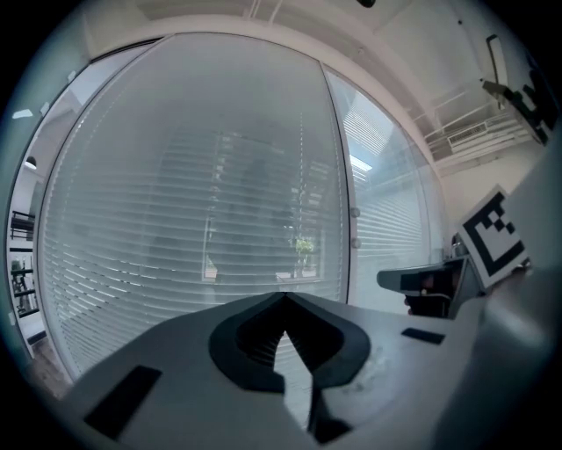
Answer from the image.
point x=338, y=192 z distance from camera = 16.7in
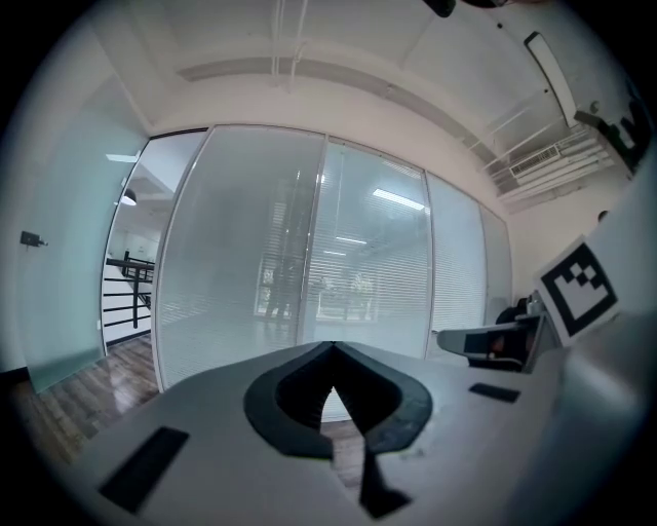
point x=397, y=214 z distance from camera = 53.0in
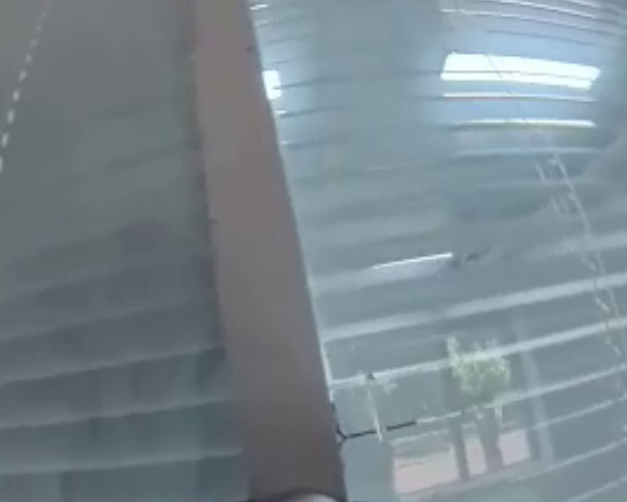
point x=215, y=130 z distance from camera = 6.2in
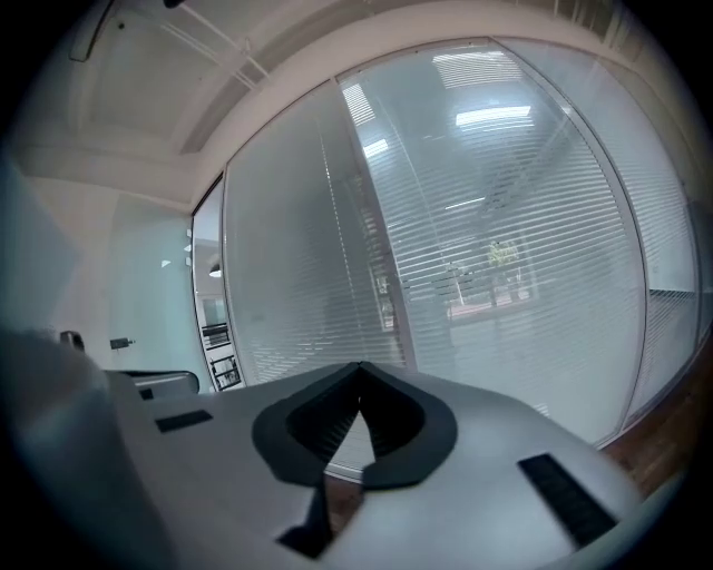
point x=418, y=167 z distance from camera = 21.6in
